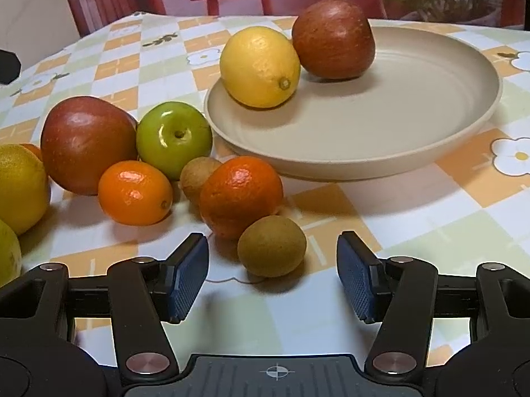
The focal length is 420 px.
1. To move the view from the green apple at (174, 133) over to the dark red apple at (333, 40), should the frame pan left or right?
right
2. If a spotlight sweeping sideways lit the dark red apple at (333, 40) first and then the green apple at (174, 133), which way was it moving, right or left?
left
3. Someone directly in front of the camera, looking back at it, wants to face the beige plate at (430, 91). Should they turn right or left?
left
